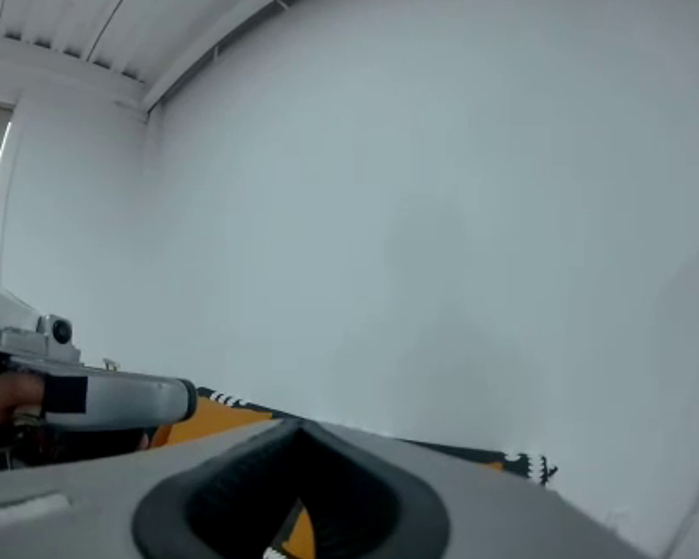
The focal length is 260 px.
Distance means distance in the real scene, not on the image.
1. Straight-line distance, the point at (114, 322) to the point at (374, 59)? Use a full sentence.
A straight line from the point at (114, 322) to the point at (374, 59) would be 188.1 centimetres long.
2. What's the distance to the point at (374, 59) from the camera position? Use a full sentence.
The depth at the point at (374, 59) is 85.9 centimetres.
3. What distance separates the point at (400, 98) from the camera? Use a full sentence.
From the lens, the point at (400, 98) is about 81.3 centimetres away.
